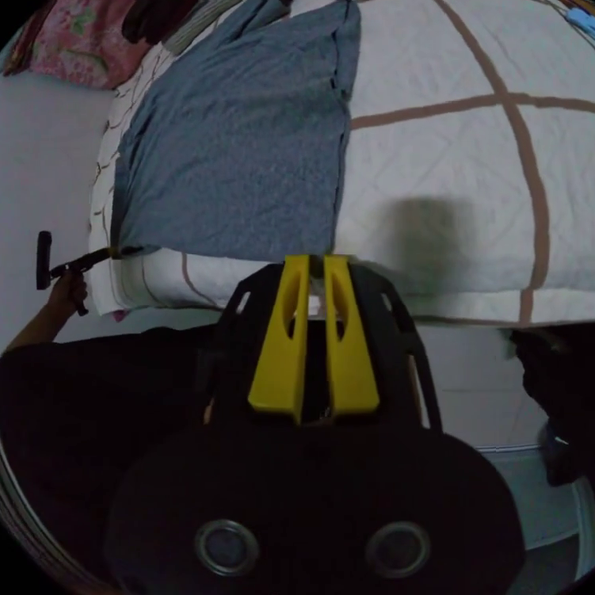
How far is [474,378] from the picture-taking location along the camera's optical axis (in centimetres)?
76.5

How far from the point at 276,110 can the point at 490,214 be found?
0.25 m

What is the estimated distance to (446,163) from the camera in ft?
0.43

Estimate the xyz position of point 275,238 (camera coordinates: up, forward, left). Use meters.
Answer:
(0.062, 0.228, 0.024)

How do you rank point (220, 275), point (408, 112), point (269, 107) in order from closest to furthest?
point (408, 112) → point (269, 107) → point (220, 275)

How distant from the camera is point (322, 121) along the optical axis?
179 millimetres

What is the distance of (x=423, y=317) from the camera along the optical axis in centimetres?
19.5

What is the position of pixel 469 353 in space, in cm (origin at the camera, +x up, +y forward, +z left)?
(-25.4, 77.3, -74.3)

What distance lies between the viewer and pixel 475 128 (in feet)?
0.36

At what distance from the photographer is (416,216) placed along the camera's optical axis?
155mm

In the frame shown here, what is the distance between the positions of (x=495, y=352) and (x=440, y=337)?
0.28 m

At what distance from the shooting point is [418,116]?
0.439ft

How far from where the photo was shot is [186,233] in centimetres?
30.6

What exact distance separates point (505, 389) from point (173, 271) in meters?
1.31

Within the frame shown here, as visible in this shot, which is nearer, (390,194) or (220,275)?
(390,194)

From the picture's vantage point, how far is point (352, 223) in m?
0.18

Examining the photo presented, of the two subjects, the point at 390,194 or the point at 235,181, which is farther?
the point at 235,181

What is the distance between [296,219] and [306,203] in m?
0.02

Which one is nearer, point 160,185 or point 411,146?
point 411,146

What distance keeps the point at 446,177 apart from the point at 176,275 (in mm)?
395

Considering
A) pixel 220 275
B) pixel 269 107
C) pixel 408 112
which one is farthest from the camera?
pixel 220 275

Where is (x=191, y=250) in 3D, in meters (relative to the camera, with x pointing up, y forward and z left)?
(0.067, 0.304, 0.157)

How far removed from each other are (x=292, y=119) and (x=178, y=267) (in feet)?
0.92
